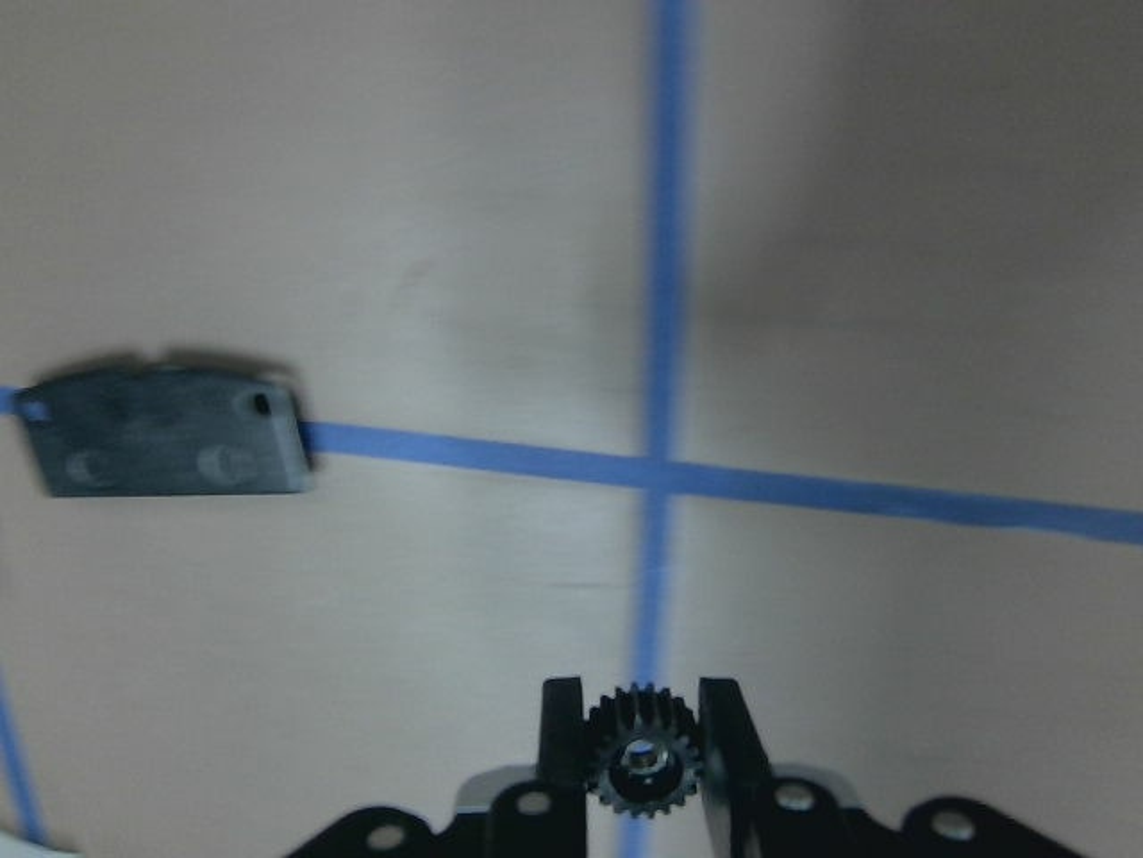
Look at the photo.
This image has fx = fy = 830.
| estimated width of the flat black plate | 3.9 cm |
| the flat black plate longest visible dimension | 8.4 cm |
| the flat black plate or the bearing gear in front | the bearing gear |
| Distance (the flat black plate at (170,438), the bearing gear at (638,776)) | 19.3 cm |
